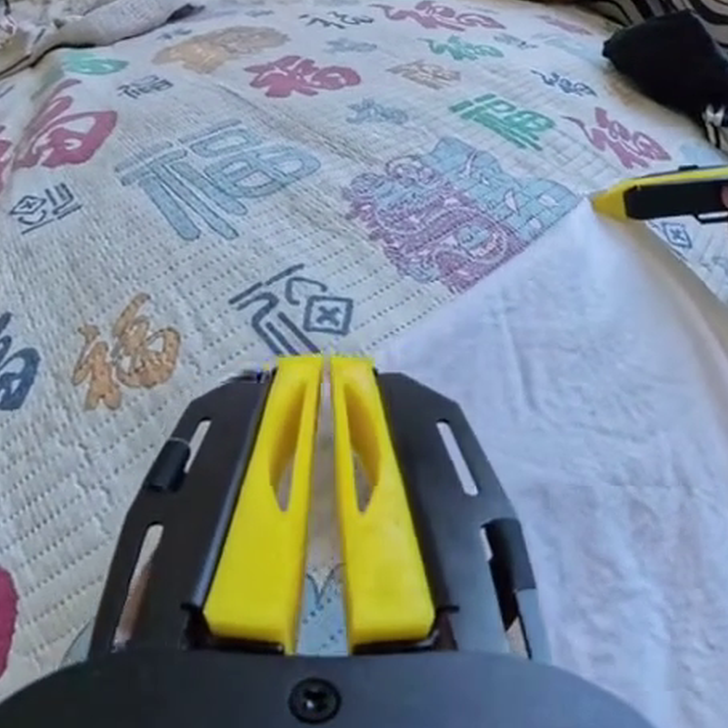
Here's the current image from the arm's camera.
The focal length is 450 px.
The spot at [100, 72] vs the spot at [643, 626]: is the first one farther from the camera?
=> Yes
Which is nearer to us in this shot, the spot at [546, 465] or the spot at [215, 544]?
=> spot at [215, 544]
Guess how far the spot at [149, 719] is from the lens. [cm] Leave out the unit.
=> 4.2
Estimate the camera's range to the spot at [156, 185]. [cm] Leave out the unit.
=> 34.4
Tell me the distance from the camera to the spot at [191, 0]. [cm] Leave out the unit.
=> 68.2
